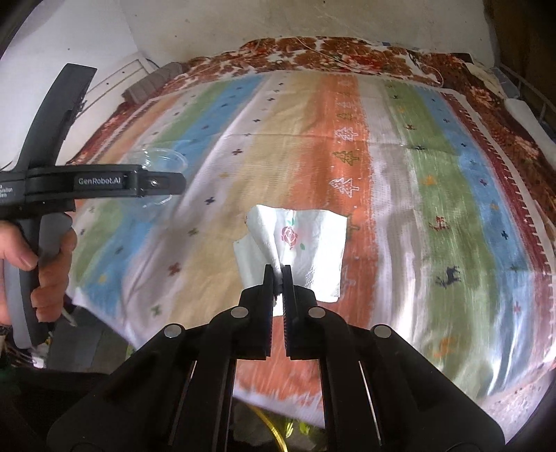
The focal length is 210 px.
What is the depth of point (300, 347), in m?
0.07
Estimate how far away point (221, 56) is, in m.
0.88
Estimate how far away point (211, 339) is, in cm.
6.3
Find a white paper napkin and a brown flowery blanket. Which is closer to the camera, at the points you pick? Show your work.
White paper napkin: at (313, 243), depth ≈ 13.8 cm
Brown flowery blanket: at (348, 52), depth ≈ 65.5 cm
Compare the depths: 13.8 < 65.5
Closer: white paper napkin
